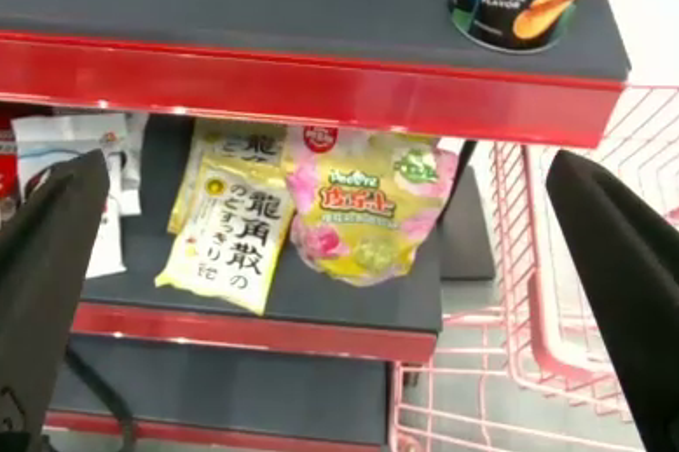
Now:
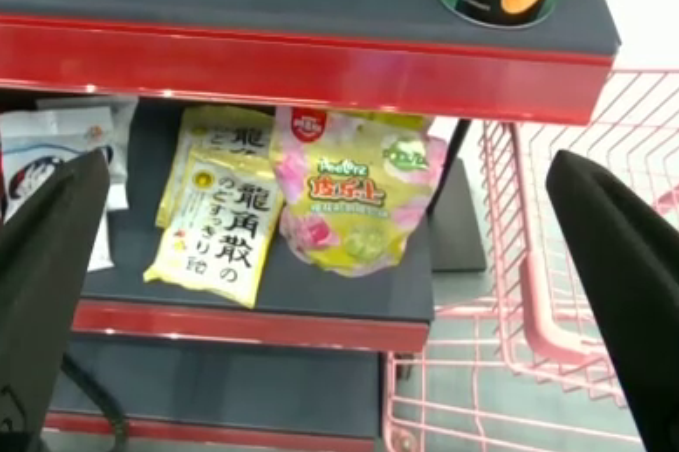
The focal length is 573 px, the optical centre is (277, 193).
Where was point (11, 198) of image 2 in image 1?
[25, 201]
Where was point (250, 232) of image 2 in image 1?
[261, 240]
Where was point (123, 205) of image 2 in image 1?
[135, 210]
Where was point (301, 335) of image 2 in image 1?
[309, 343]
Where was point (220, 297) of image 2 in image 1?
[230, 304]
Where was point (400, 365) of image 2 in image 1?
[407, 372]
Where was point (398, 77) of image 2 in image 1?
[407, 99]
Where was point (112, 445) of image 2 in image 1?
[121, 446]
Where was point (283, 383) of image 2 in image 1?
[290, 388]
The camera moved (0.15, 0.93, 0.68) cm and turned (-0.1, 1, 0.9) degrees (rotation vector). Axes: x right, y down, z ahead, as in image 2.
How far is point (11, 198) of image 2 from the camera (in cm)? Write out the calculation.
Match in image 1: (25, 201)
Lens distortion: small
With the camera's turn undone = (25, 201) rotated by (0.1, -1, -0.9) degrees = (13, 204)
Shift in y = 204 - 198 = 6 px, too small to triangulate
Depth ≈ 68.2 cm
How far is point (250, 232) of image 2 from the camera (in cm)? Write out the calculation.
Match in image 1: (261, 240)
Lens distortion: small
With the camera's turn undone = (261, 240) rotated by (0.1, -1, -0.9) degrees = (252, 239)
Shift in y = 239 - 232 = 7 px, too small to triangulate
Depth ≈ 68.3 cm
